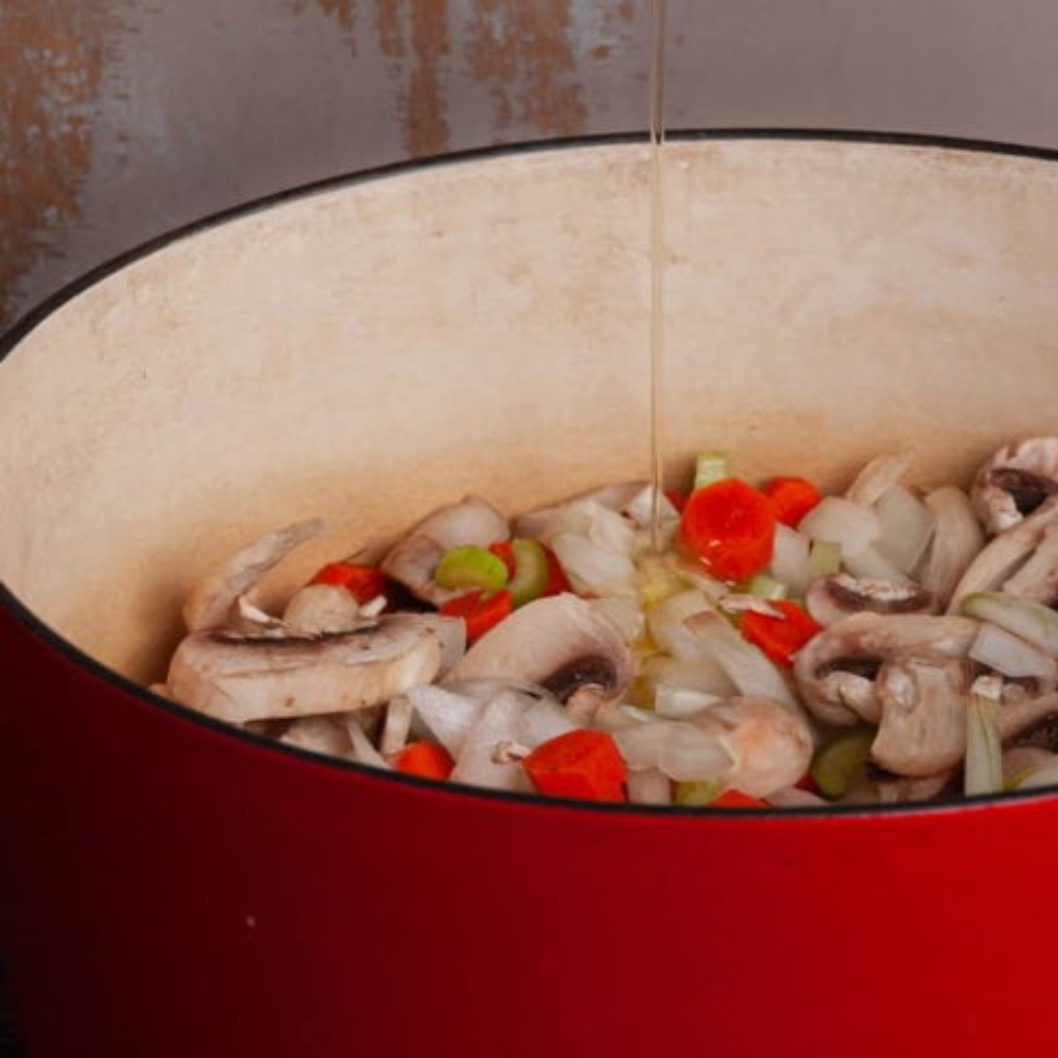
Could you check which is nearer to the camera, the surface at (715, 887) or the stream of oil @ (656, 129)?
The surface at (715, 887).
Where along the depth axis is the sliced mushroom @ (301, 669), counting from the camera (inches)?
28.7 in.
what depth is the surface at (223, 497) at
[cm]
80.3 cm.
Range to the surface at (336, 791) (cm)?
59.0 cm.
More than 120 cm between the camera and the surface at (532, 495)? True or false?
False.
